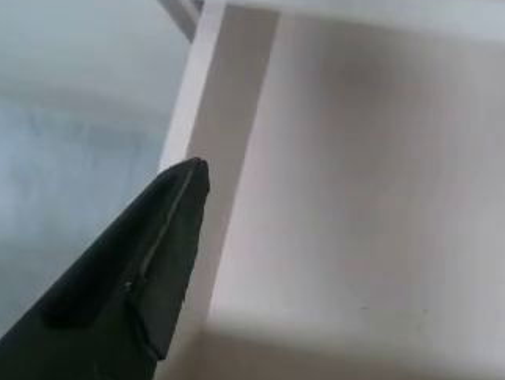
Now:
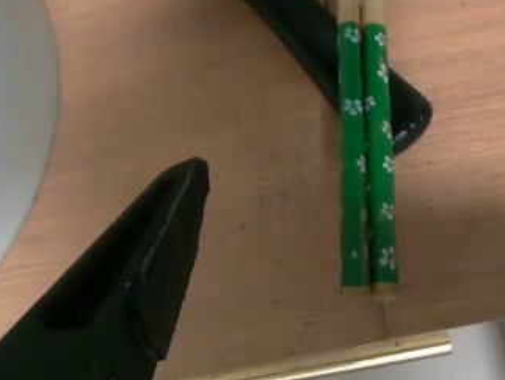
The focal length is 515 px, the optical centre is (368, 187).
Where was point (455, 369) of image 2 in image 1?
[500, 187]
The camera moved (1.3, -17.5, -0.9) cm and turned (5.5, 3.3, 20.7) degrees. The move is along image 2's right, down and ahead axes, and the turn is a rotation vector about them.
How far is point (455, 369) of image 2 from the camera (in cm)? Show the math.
Same point in image 1: (500, 187)
Lens distortion: small
With the camera's turn undone = (500, 187) rotated by (-5.5, -3.3, -20.7) degrees = (470, 194)
Parallax in y = 194 - 369 = -175 px
Pixels from centre = 194 - 187 = 7 px
Depth = (focal length × move down - pixels from centre × move ahead) / parallax = (515 × (-17.5) - 7 × (-0.9)) / (-175) = (-9012.5 - (-6.3)) / (-175) = -9006.2 / (-175) = 51.5 cm
